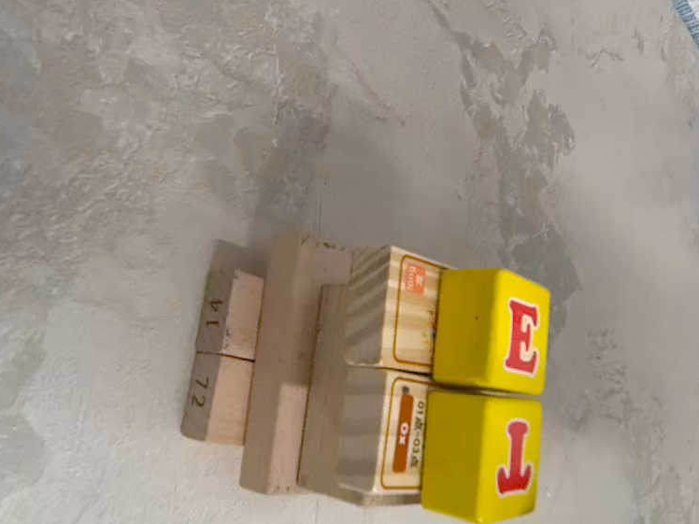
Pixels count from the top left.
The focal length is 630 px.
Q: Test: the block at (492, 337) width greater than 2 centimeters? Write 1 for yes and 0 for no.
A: 1
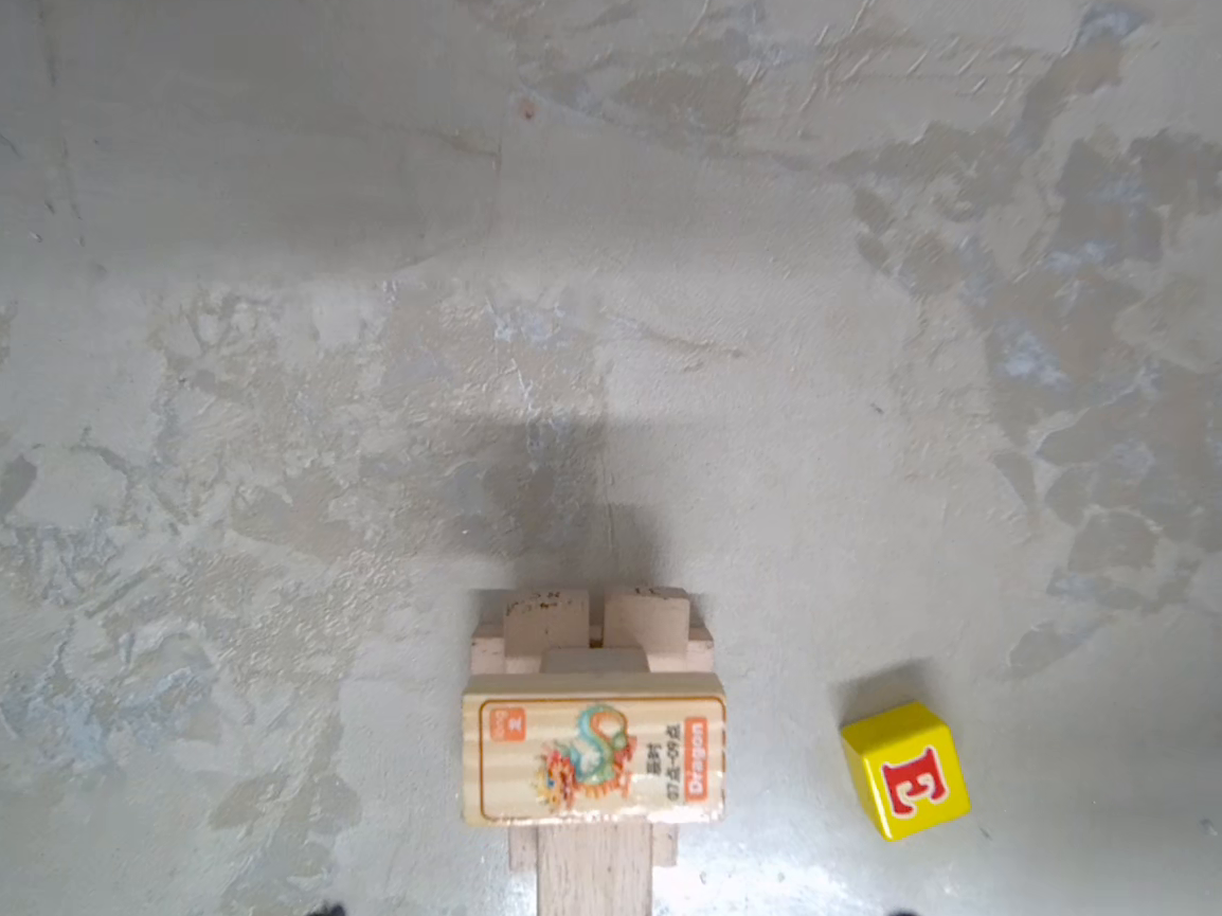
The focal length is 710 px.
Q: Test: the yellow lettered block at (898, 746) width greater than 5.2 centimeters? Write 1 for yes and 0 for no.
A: 0
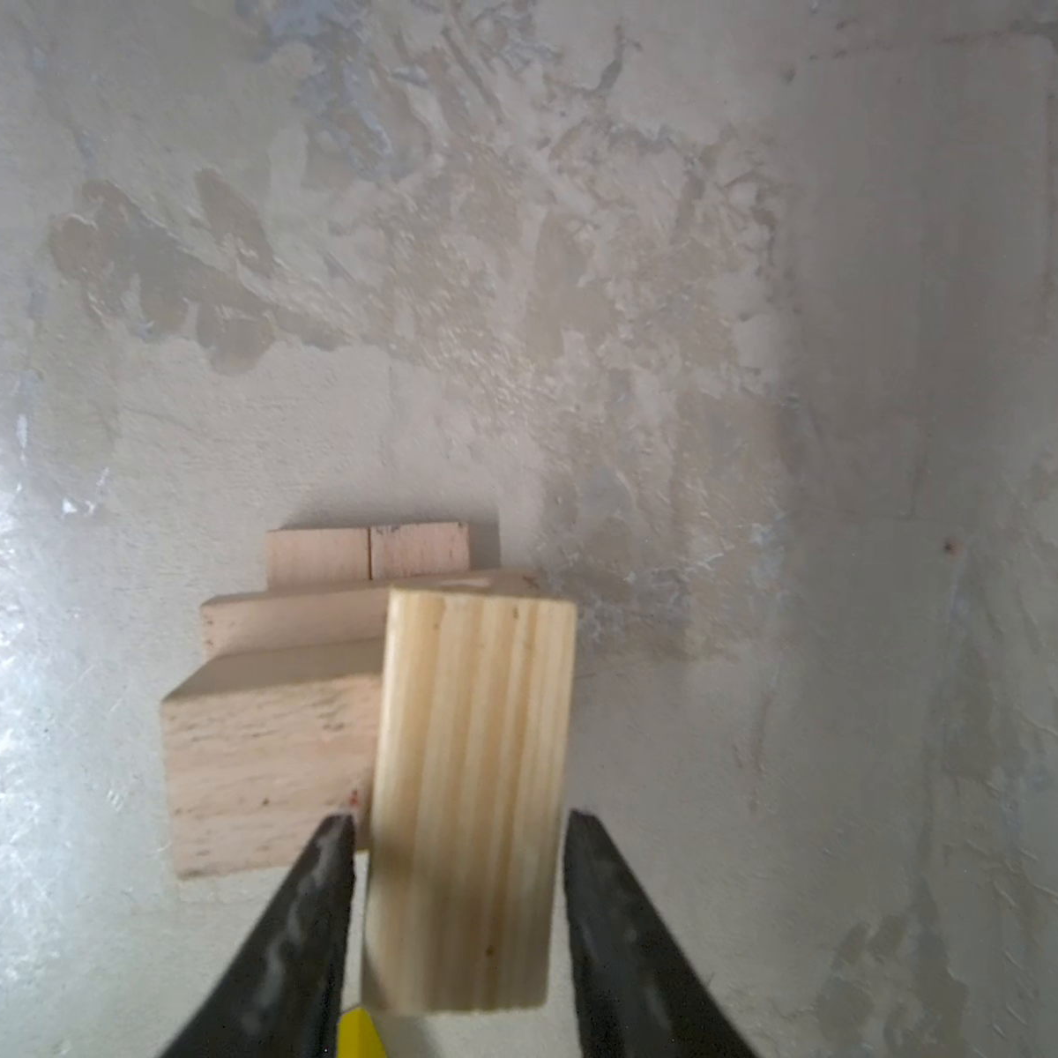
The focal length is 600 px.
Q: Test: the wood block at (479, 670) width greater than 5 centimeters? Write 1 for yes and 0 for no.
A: 0
